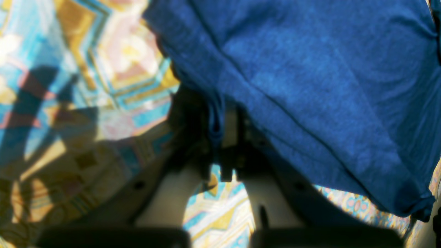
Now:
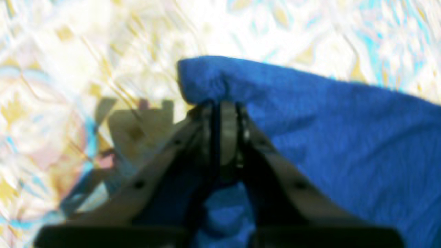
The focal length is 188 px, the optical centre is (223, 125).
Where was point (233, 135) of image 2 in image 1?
moved
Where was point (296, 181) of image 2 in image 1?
on the gripper
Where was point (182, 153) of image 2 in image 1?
on the gripper
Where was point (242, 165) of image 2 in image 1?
on the gripper
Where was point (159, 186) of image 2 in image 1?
on the gripper
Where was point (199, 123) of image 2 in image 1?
on the gripper
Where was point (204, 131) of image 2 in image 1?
on the gripper
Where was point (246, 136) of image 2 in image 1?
on the gripper
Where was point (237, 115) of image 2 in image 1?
on the gripper
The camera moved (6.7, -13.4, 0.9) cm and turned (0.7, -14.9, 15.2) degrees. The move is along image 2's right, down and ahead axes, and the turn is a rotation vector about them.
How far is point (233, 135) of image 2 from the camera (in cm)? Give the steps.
Match in image 1: it moved, so can't triangulate
Estimated depth ≈ 9.6 cm
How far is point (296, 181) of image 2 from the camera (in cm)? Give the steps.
Match in image 1: it moves with the camera, so can't triangulate
Estimated depth ≈ 6.6 cm
